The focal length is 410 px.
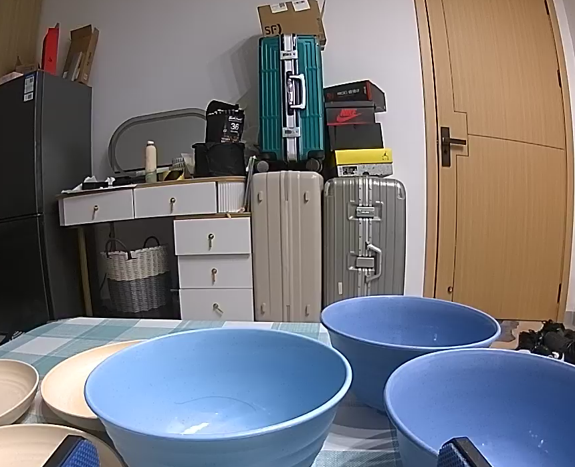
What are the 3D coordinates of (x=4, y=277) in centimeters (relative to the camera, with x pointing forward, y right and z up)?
(203.0, -168.9, -17.6)

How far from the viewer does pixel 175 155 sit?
2.37m

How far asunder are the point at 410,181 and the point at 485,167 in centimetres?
50.4

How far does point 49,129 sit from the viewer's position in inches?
80.78

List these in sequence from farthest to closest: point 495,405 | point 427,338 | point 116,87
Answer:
point 116,87, point 427,338, point 495,405

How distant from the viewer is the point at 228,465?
0.19 m

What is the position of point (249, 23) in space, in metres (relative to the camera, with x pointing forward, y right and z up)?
(2.353, -0.219, 1.349)

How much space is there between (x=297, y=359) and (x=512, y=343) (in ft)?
6.63

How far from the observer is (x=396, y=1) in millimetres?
2277

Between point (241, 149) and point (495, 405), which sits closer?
point (495, 405)

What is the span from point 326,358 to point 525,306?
8.411ft

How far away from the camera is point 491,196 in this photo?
2.33 metres

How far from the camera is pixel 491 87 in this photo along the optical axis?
7.503 ft

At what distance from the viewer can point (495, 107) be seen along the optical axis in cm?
229.4

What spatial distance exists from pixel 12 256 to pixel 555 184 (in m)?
3.38

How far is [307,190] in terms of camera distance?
1.88 metres

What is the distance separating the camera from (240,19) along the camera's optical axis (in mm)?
2354

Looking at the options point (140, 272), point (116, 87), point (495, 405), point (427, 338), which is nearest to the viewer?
point (495, 405)

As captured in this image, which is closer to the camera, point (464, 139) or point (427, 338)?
point (427, 338)

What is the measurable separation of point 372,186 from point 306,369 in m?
1.61

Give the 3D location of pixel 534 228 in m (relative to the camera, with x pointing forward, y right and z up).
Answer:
(2.308, 1.581, 0.110)

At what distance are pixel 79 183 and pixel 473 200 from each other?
2.41m
